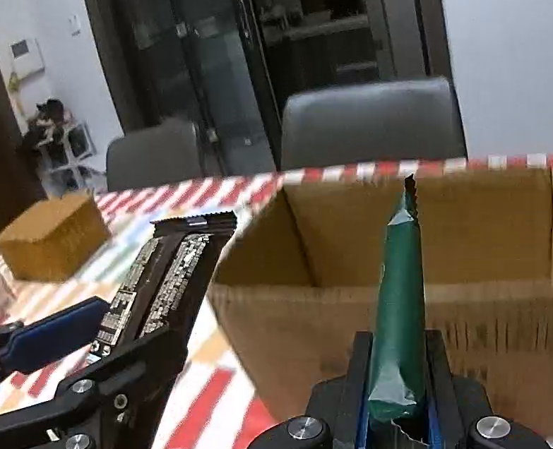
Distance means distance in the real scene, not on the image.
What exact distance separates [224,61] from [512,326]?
1.772 metres

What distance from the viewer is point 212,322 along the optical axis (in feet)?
1.606

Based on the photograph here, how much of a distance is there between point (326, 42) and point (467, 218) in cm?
336.5

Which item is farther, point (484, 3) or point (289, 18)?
point (289, 18)

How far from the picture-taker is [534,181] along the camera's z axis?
280mm

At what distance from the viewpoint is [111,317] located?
17.6 centimetres

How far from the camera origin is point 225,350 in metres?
0.443

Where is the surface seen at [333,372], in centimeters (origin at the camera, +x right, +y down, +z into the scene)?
(3.3, 9.2, 26.0)

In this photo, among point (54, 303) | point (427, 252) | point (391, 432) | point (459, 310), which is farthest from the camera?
point (54, 303)

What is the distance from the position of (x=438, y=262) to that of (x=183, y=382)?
27.7 centimetres

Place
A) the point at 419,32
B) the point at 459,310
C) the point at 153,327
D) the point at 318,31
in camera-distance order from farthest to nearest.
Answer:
the point at 318,31, the point at 419,32, the point at 459,310, the point at 153,327

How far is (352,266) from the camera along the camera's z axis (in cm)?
38.8

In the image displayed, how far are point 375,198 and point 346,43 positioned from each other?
3288mm

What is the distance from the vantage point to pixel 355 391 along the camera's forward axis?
8.7cm

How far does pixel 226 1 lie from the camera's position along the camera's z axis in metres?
1.600

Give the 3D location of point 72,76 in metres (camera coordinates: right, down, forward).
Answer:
(-1.126, -0.749, 2.041)

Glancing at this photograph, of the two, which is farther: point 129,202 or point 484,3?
point 484,3

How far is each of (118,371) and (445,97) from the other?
0.749 m

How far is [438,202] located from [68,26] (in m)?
2.225

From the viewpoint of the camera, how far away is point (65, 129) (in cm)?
206.0

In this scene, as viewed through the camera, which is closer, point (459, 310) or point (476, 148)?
point (459, 310)

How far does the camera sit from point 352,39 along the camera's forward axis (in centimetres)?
322.6

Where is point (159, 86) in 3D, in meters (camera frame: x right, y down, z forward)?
(-0.592, -0.645, 1.981)
